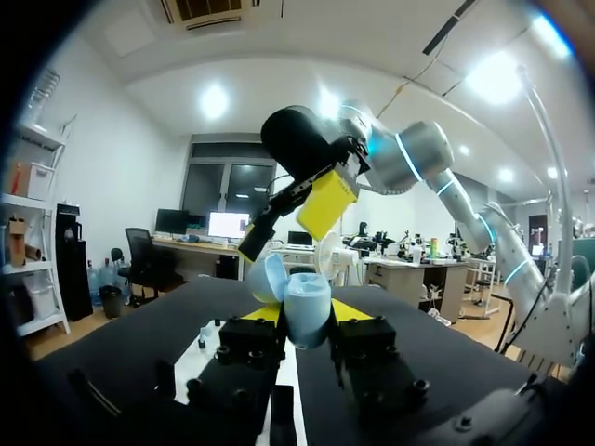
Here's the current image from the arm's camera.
**Question:** What distance separates point (307, 70) from the camera?
A: 4.5 feet
B: 2.7 feet
**Answer:** A

**Question:** What distance separates point (313, 149) from the camera?
A: 0.6 feet
B: 2.6 feet
C: 1.6 feet
D: 1.0 feet
**Answer:** A

**Question:** What distance separates point (412, 148) from the camera?
A: 9.4 feet
B: 4.3 feet
C: 0.9 feet
D: 2.0 feet
**Answer:** C

